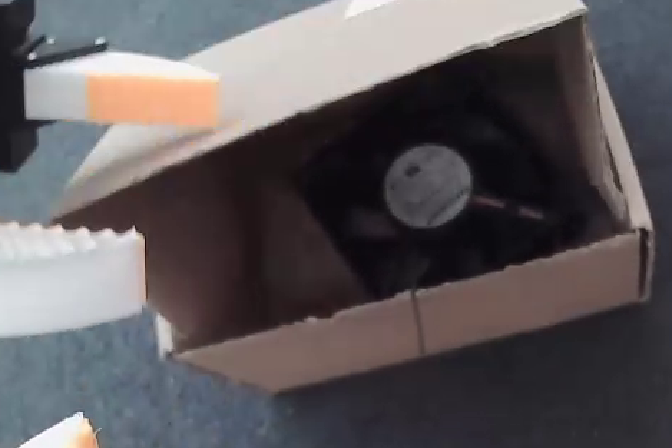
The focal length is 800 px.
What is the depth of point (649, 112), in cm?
33.6
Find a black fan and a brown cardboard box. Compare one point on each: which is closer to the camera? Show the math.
Black fan: at (433, 195), depth ≈ 31.8 cm
Brown cardboard box: at (258, 302), depth ≈ 35.8 cm
Compare the depths: 31.8 < 35.8
Answer: black fan
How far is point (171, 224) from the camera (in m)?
0.286
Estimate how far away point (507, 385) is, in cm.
32.5
